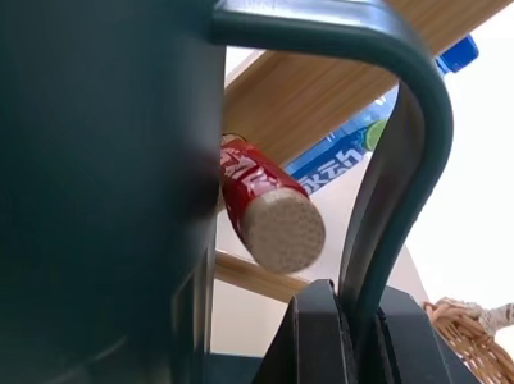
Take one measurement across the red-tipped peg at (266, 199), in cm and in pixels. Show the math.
True size: about 1.0 cm
Edge pixels: (232, 223), (295, 181)
Apparent size = sqrt((295 - 232)^2 + (223 - 181)^2) = 76 px
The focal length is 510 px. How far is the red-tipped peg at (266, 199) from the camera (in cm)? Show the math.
Depth = focal length * true size / apparent size = 510 * 1.0 / 76 = 6.7 cm
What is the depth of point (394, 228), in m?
0.07
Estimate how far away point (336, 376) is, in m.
0.07
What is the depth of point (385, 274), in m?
0.07
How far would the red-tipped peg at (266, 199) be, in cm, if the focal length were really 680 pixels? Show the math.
Depth = focal length * true size / apparent size = 680 * 1.0 / 76 = 8.9 cm
